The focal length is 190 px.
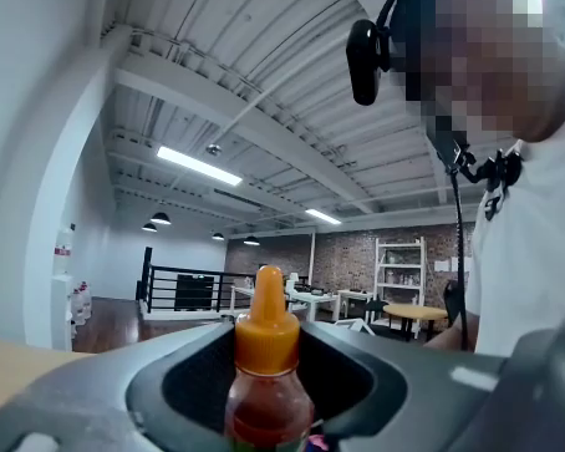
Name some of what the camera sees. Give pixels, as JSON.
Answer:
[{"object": "bottle", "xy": [269, 407]}]

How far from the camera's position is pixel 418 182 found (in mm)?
3244

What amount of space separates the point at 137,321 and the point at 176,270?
1.121 m

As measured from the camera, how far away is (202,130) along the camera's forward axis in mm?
2347

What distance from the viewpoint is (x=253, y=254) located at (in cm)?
537.3

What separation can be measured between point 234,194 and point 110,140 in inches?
103.63

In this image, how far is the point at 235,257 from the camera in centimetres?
520.8

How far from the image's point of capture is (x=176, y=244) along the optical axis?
14.382 feet

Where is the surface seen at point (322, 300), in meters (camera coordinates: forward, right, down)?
(3.065, 0.699, 1.257)

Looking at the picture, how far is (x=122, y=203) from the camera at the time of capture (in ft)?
12.993

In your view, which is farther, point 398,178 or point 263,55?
point 398,178

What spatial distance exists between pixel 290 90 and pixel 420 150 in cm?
204.4

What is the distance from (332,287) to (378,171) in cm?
320.2

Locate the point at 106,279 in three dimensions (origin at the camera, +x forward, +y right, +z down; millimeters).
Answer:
(3447, -4381, 1373)

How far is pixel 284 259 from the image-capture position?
18.354ft

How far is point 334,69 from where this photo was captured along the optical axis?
144.9 centimetres

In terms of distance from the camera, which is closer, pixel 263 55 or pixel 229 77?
pixel 263 55

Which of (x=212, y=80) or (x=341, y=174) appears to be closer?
(x=212, y=80)
